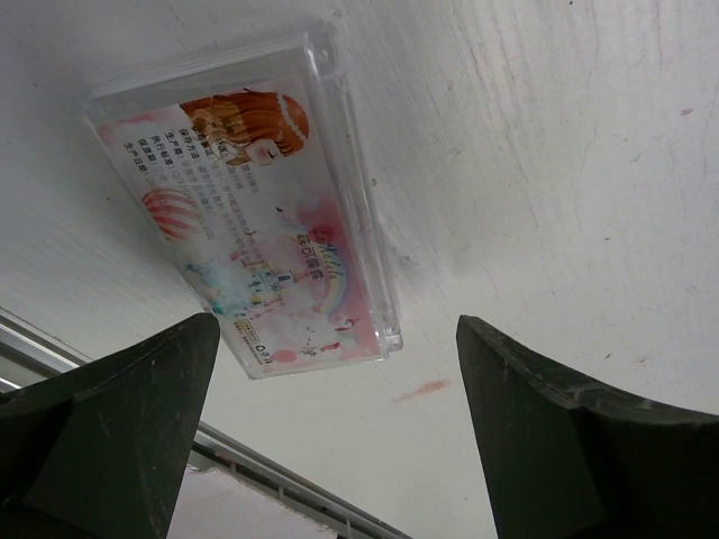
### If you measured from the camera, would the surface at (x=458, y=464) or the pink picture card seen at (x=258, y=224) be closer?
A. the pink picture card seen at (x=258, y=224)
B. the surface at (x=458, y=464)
A.

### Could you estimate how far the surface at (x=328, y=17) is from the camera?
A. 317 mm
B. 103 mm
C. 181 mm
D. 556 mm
B.

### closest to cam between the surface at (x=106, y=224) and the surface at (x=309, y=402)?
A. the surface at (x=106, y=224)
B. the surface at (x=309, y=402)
A.

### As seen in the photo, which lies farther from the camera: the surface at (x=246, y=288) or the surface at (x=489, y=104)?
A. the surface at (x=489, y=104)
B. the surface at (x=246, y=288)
B.

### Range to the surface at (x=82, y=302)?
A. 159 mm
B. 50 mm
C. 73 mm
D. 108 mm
A.

